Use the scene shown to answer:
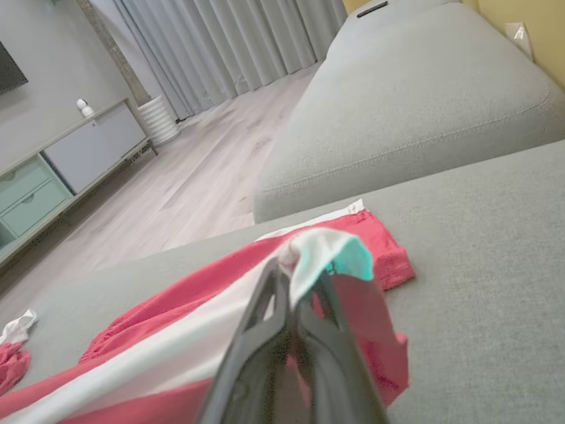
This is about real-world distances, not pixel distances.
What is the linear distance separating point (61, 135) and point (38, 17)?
49.63 inches

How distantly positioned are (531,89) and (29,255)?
9.124ft

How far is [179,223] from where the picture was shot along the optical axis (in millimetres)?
1838

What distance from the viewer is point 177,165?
281.1cm

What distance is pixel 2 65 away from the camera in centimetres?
270.2

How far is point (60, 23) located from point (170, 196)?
2174 mm

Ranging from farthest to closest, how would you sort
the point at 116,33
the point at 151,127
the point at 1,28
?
the point at 116,33 > the point at 151,127 > the point at 1,28

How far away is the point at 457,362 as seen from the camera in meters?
0.24

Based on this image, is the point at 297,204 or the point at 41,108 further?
the point at 41,108

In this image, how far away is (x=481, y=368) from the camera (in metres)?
0.23

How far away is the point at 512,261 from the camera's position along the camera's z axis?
0.958 ft

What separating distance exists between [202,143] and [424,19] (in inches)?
81.20

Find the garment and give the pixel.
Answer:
(134, 390)

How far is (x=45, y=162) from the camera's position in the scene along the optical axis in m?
2.47

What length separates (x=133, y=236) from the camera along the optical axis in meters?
1.98

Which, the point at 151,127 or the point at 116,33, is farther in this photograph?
the point at 116,33

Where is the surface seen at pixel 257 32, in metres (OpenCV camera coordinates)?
(-0.235, -1.677, 3.855)

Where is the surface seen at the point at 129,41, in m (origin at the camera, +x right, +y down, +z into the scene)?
(-1.506, -1.677, 4.057)
